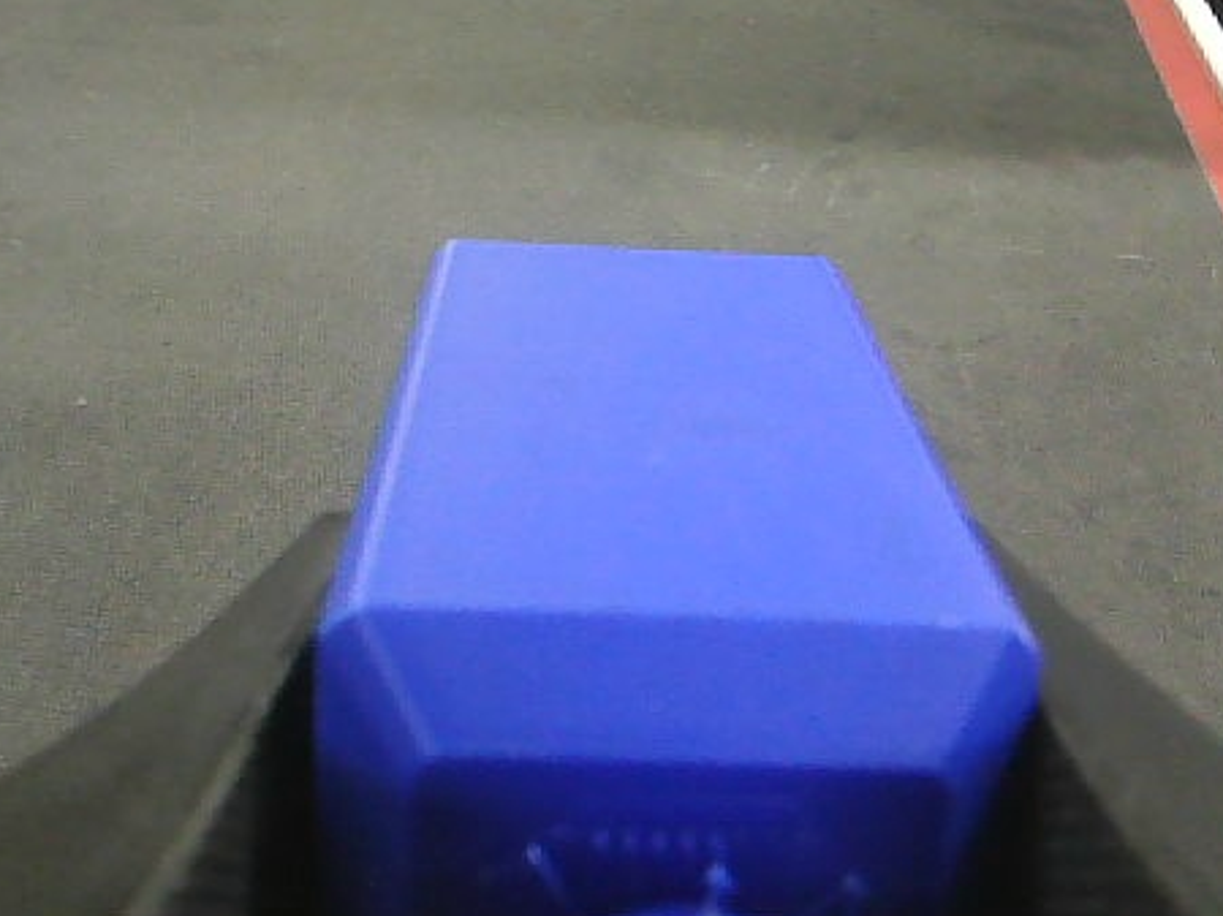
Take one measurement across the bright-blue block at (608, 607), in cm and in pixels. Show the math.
Actual size ≈ 4.5 cm
Edge pixels: (327, 607), (1015, 607)
Apparent size = 1015 − 327 = 688 px
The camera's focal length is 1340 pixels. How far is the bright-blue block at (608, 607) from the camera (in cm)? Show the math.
Depth = focal length × actual size ÷ apparent size = 1340 × 4.5 ÷ 688 = 8.8 cm
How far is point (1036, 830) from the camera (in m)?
0.086
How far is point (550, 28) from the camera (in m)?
0.788
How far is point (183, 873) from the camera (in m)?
0.069
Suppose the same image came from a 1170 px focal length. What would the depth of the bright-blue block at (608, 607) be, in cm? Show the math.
Depth = focal length × actual size ÷ apparent size = 1170 × 4.5 ÷ 688 = 7.7 cm
